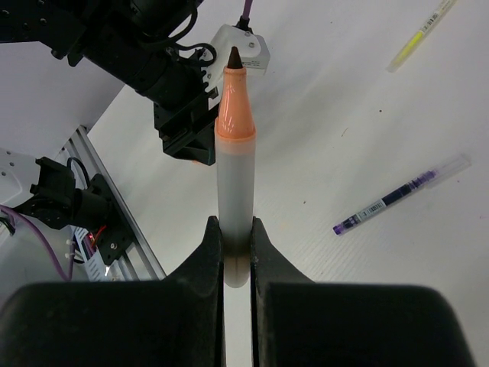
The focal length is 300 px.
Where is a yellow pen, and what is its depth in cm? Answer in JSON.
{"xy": [419, 37], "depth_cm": 34.9}
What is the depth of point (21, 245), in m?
0.673
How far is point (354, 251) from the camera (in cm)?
30.6
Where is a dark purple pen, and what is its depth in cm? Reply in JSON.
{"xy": [396, 192], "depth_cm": 29.8}
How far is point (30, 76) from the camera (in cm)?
62.0
